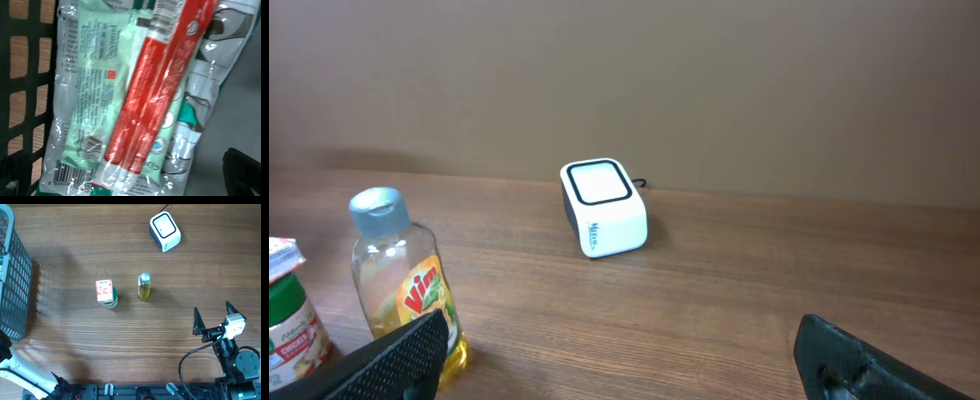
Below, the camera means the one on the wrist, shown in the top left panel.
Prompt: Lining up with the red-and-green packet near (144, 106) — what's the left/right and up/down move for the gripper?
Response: The in-plane displacement between the gripper axis and the red-and-green packet near (144, 106) amounts to 1.1 centimetres right and 1.5 centimetres up.

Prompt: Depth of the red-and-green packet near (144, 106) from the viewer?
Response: Along the camera's viewing axis, the red-and-green packet near (144, 106) is 11.4 centimetres out.

